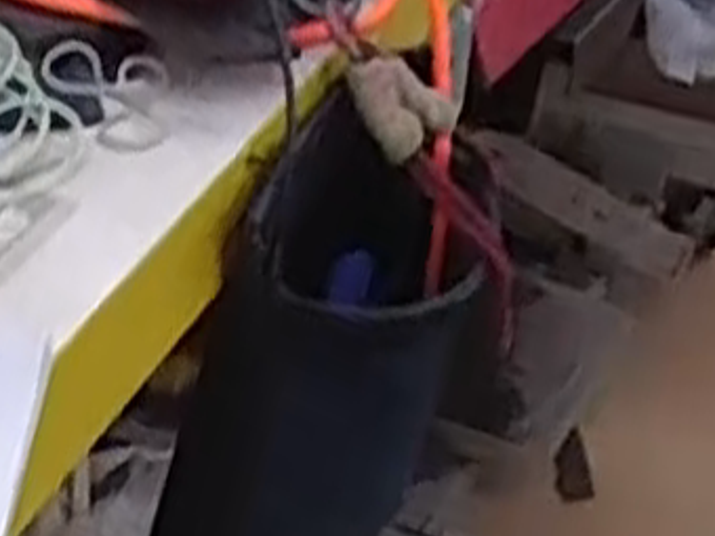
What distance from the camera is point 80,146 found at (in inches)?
17.43

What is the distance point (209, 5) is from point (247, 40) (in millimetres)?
16

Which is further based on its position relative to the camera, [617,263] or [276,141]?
[617,263]

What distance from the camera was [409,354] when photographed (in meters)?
0.477

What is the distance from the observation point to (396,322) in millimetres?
470

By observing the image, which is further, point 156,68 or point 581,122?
point 581,122

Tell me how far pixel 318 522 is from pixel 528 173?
3.150 feet

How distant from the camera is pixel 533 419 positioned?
4.460 feet

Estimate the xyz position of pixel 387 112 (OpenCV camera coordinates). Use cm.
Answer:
(0.9, -4.6, 49.1)

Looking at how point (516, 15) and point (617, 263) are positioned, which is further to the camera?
point (617, 263)

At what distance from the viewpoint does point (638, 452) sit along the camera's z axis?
1455 mm

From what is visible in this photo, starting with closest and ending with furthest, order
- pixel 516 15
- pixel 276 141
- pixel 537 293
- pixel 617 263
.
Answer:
pixel 276 141 → pixel 516 15 → pixel 537 293 → pixel 617 263

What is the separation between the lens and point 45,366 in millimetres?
360

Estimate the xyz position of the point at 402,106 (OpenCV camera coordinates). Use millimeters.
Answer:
(13, -48, 490)

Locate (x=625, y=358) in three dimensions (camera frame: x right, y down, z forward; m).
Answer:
(0.237, 0.080, 1.461)

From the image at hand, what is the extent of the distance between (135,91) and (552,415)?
38.27 inches

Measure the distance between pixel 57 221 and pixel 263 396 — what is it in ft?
0.359

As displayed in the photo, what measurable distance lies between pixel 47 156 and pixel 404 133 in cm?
11.1

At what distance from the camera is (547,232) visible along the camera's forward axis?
1.512 m

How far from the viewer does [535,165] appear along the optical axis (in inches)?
57.42

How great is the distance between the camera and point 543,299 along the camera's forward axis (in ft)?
4.540

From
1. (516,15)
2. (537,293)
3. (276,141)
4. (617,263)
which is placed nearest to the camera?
(276,141)

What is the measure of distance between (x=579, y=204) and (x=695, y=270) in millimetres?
151
